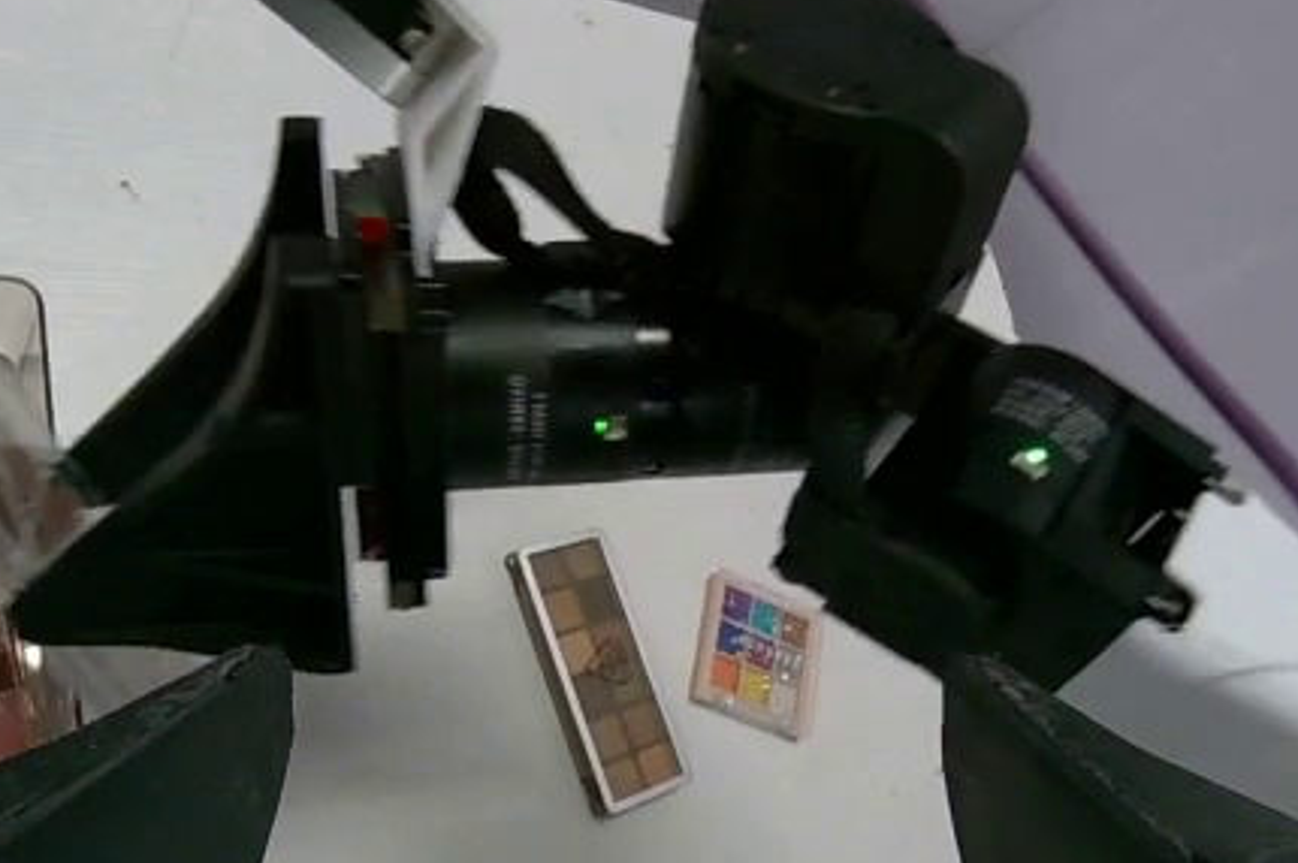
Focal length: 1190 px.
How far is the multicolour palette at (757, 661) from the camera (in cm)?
65.0
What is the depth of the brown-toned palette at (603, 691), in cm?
55.8
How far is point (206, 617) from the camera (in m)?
0.275
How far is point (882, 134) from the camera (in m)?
0.222
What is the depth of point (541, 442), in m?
0.277
